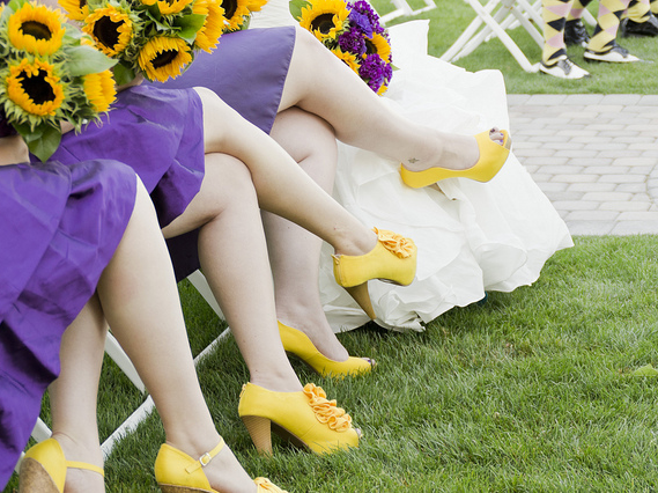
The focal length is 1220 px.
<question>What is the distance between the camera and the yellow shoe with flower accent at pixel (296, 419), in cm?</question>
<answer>229.8 centimetres</answer>
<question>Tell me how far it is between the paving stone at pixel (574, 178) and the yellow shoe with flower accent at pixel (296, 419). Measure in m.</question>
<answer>2.052 metres</answer>
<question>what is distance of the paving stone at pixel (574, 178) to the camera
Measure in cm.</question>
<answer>404.1 centimetres</answer>
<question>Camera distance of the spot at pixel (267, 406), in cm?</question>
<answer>227.3 centimetres</answer>
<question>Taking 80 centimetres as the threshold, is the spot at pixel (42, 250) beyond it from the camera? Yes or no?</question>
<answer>Yes</answer>
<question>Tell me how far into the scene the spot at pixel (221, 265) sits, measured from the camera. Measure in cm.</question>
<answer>227.5 centimetres</answer>
